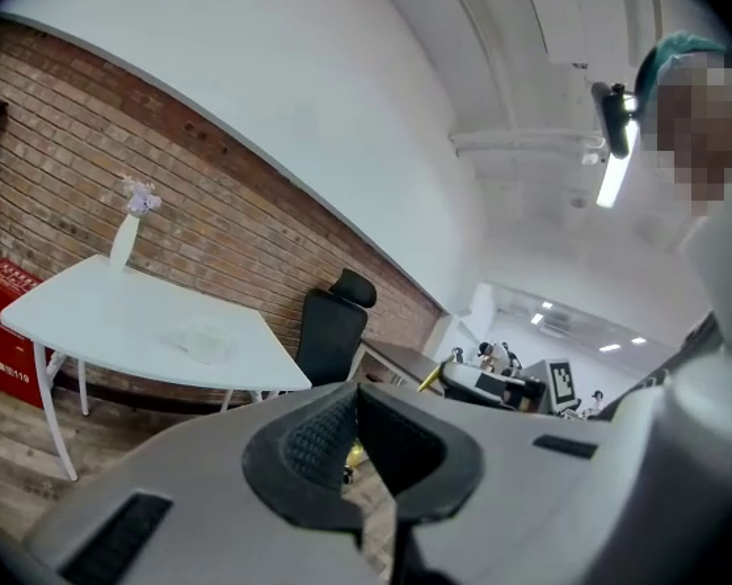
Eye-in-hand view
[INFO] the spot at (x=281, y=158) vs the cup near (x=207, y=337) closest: cup near (x=207, y=337)
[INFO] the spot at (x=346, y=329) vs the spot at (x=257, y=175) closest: spot at (x=257, y=175)
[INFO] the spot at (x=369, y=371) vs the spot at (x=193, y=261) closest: spot at (x=193, y=261)
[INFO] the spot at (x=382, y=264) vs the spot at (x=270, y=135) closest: spot at (x=270, y=135)
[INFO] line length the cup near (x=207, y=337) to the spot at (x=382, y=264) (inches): 53.6
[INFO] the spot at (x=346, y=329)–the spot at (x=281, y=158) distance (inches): 40.8
